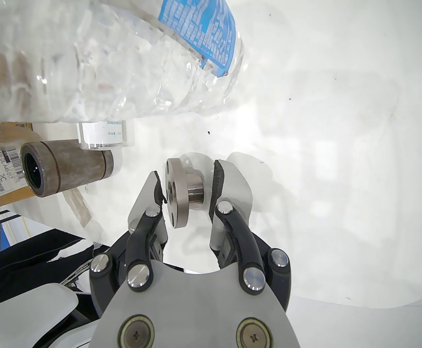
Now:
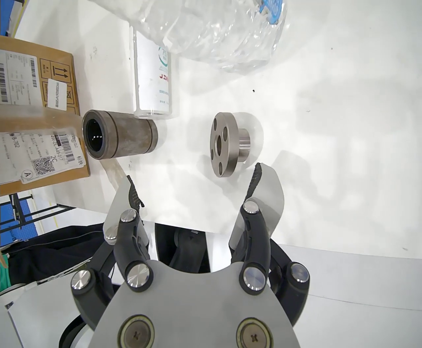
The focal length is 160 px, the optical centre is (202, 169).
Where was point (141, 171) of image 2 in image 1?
[99, 196]
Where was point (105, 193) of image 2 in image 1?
[63, 212]
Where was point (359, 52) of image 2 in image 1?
[316, 106]
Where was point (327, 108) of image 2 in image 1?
[280, 159]
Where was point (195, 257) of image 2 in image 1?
hidden
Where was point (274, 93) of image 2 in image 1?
[229, 136]
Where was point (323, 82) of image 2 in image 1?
[277, 132]
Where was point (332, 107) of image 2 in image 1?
[285, 159]
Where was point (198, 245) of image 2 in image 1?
hidden
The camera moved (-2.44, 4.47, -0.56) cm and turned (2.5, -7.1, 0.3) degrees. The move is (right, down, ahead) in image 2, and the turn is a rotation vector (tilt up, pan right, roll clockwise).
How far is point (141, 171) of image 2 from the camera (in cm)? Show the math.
Match in image 1: (99, 196)
Lens distortion: small
With the camera's turn undone = (99, 196) rotated by (-2.5, 7.1, -0.3) degrees = (125, 202)
Disparity in y = 202 - 171 = 31 px
Pixels from centre = 202 - 169 = 33 px
Depth = (focal length * move down - pixels from centre * move ahead) / disparity = (160 * 4.47 - 33 * (-0.56)) / 31 = (715.2 - (-18.48)) / 31 = 733.68 / 31 = 23.7 cm
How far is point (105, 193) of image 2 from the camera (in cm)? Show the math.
Match in image 1: (63, 212)
Lens distortion: small
With the camera's turn undone = (63, 212) rotated by (-2.5, 7.1, -0.3) degrees = (93, 216)
Disparity in y = 216 - 193 = 23 px
Pixels from centre = 216 - 169 = 47 px
Depth = (focal length * move down - pixels from centre * move ahead) / disparity = (160 * 4.47 - 47 * (-0.56)) / 23 = (715.2 - (-26.32)) / 23 = 741.52 / 23 = 32.2 cm
